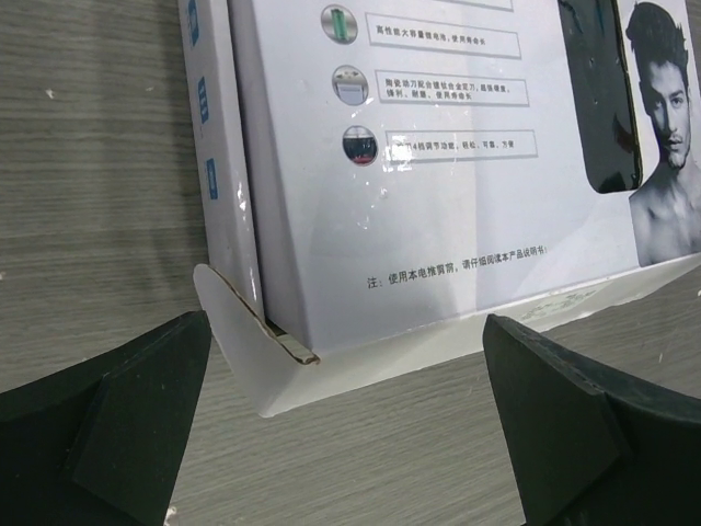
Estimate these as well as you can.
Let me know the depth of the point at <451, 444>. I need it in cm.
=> 30.6
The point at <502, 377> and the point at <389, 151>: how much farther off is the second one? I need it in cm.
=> 2.5
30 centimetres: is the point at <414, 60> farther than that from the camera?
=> no
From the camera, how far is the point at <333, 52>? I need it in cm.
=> 15.1
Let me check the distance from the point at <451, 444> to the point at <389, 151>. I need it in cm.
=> 22.1
